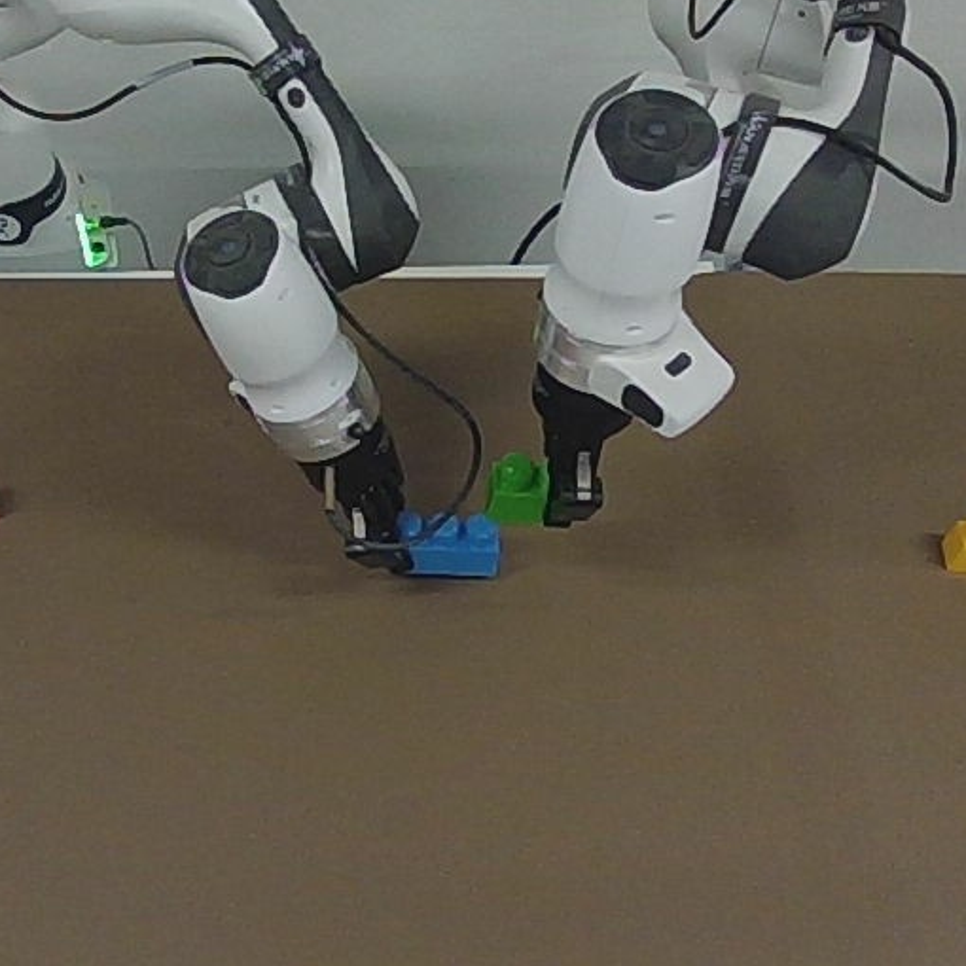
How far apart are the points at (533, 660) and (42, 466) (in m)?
0.49
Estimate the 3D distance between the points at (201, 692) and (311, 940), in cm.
22.1
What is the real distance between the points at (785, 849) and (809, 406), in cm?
45.1
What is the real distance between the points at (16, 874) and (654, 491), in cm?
63.9
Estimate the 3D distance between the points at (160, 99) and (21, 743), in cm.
117.5
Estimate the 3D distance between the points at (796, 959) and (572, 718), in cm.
23.7
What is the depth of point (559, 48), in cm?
175.1
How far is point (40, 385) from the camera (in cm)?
114.7
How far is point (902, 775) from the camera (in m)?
0.92
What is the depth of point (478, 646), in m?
0.99
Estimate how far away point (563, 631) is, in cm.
99.6
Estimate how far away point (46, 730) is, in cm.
93.7
